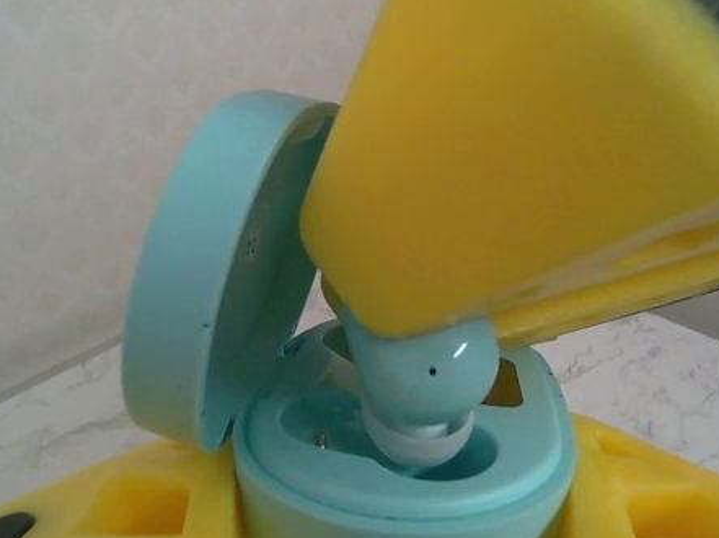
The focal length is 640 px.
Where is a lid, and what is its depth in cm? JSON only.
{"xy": [207, 274], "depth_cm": 5.3}
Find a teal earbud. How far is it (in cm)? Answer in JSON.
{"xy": [434, 362], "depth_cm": 5.8}
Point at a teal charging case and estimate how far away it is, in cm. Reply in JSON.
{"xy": [419, 525], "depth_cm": 5.7}
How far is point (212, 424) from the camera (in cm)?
6.6
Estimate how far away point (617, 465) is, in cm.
6.9
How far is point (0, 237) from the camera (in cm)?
51.1
